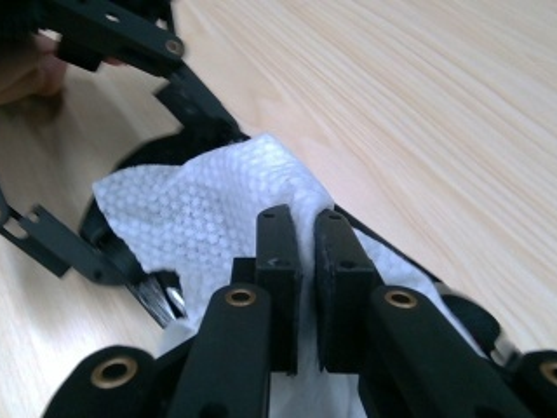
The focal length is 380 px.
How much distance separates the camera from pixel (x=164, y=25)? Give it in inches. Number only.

5.9

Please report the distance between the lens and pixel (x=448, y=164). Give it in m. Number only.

0.191

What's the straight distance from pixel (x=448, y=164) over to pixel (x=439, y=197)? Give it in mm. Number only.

22

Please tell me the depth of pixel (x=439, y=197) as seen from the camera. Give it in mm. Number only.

180

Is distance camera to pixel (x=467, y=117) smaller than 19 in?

yep

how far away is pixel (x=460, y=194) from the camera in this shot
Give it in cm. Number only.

18.2

